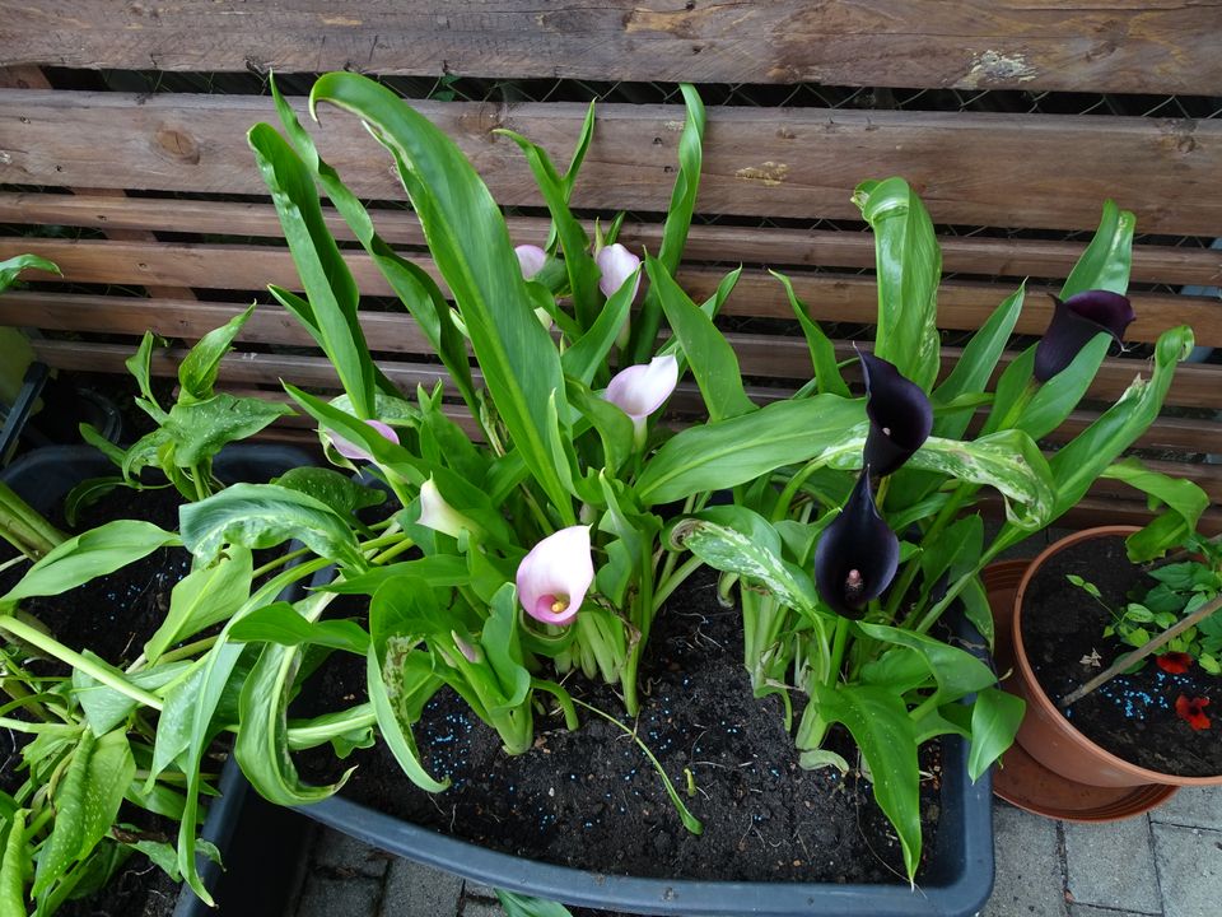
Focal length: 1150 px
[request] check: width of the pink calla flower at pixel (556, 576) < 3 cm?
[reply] no
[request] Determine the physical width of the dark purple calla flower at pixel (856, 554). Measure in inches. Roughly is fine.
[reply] ~2 in
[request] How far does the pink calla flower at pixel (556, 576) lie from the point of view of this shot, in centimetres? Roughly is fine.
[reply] ~83 cm
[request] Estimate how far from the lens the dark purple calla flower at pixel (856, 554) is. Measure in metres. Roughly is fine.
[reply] ~0.76 m
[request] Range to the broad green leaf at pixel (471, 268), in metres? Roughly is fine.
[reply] ~0.80 m
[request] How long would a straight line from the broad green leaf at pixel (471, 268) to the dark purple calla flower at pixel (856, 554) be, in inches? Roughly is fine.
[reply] ~13 in
